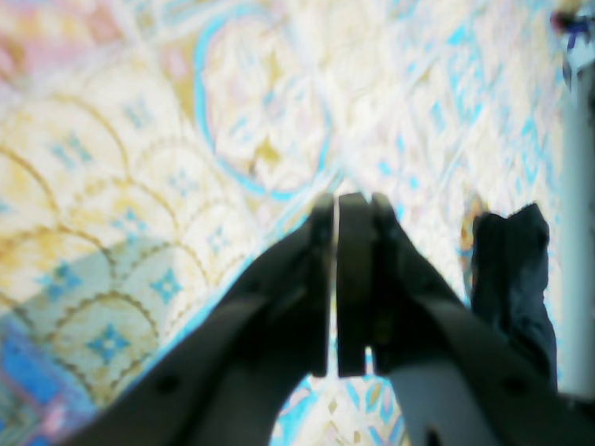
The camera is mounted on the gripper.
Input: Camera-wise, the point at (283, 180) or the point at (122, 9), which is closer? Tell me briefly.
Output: The point at (122, 9) is in front.
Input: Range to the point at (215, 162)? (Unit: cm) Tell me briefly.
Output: The camera is 18.6 cm from the point at (215, 162).
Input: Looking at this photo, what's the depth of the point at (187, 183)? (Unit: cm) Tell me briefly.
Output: Approximately 17.6 cm.
